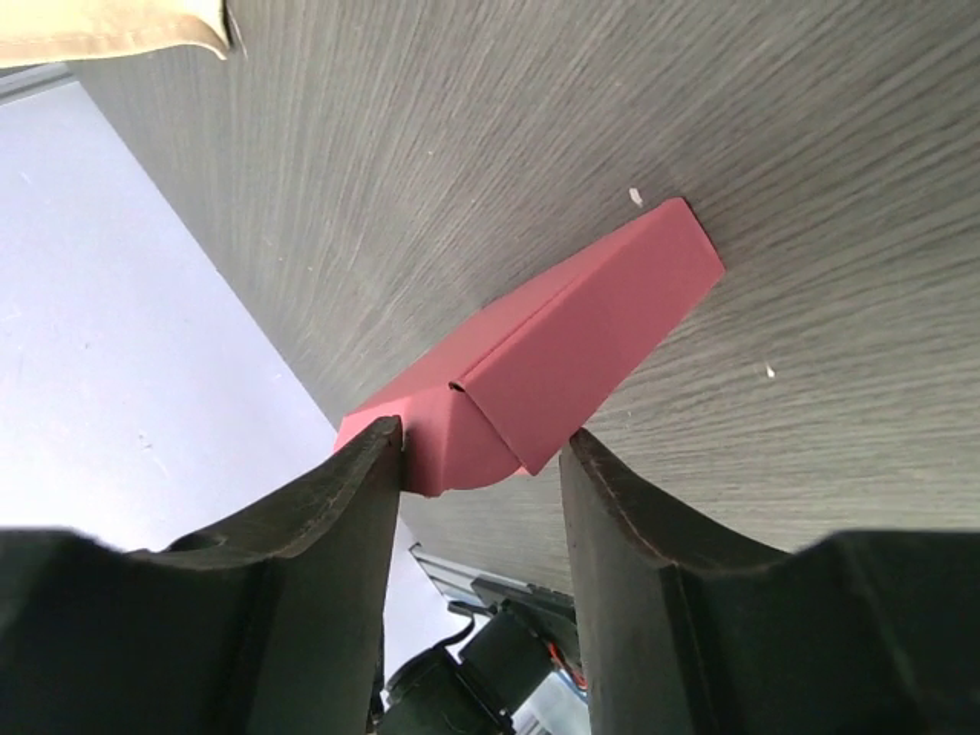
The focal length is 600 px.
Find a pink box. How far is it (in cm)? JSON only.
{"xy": [492, 401], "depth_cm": 12.6}
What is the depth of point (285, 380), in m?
0.722
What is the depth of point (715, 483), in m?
0.213
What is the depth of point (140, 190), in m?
0.698
